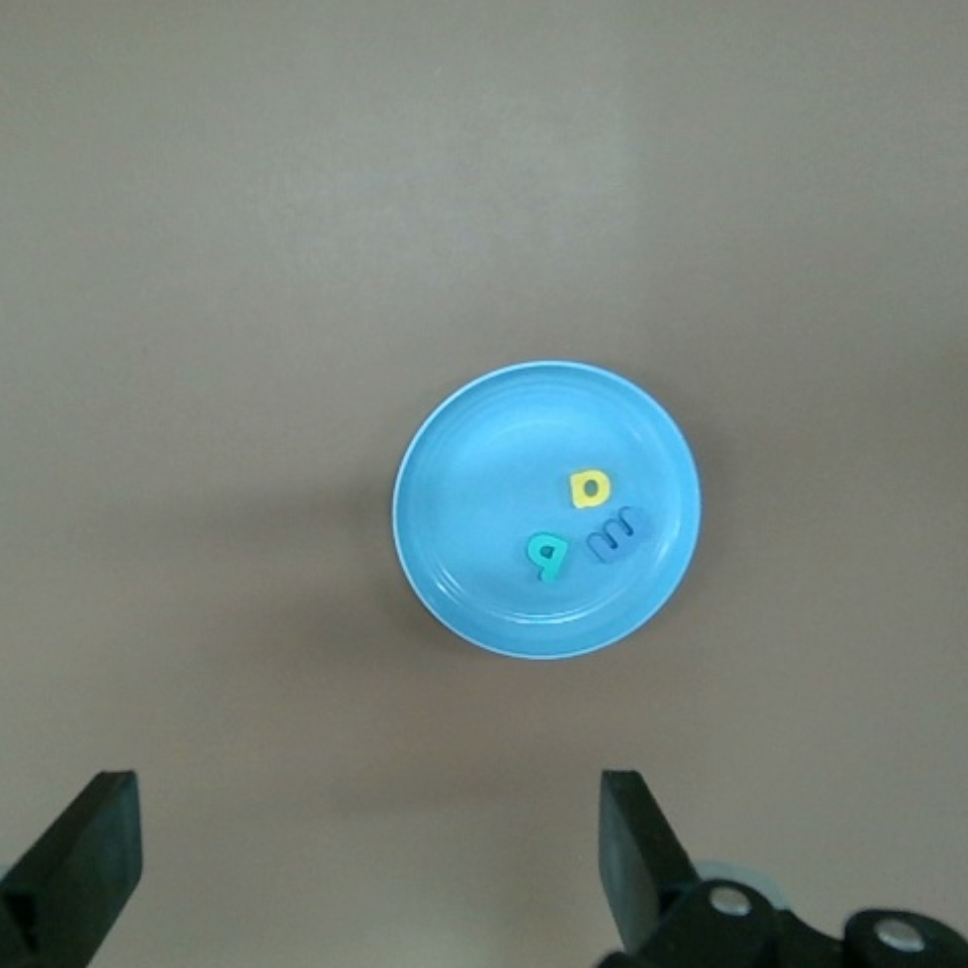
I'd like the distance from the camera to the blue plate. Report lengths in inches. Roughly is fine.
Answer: 20 in
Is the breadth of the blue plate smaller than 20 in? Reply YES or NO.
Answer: YES
